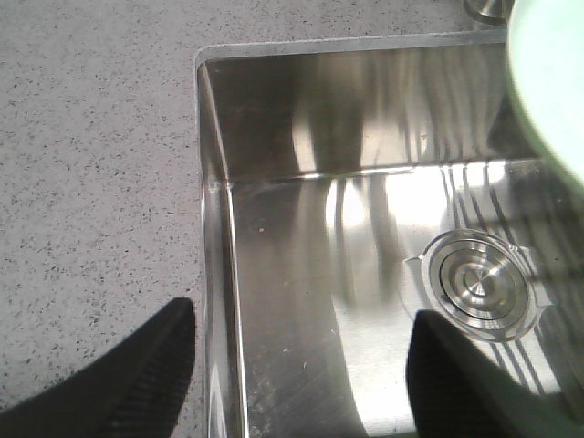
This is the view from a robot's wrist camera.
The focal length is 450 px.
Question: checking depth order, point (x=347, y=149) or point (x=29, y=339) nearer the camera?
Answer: It's point (x=29, y=339).

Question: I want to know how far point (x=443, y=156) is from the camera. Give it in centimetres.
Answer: Approximately 50.1 centimetres.

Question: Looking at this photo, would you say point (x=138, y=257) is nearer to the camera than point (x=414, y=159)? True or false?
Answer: True

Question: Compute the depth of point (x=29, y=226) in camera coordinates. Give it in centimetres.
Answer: That's 29.1 centimetres.

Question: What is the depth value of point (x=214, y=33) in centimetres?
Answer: 40.1 centimetres or so.

